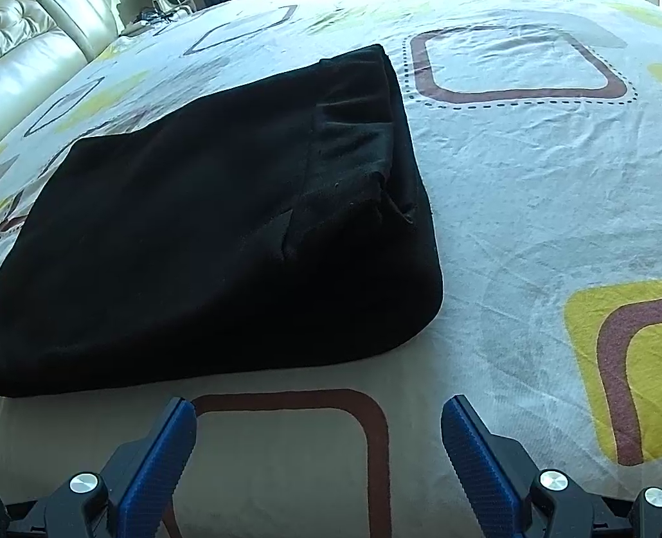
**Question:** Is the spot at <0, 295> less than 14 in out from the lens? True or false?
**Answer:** True

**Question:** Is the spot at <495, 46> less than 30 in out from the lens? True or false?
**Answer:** True

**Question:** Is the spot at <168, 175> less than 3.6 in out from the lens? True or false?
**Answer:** False

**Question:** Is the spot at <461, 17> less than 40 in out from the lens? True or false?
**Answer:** True

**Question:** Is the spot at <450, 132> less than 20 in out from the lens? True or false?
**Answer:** True

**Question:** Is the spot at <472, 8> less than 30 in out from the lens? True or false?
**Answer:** True

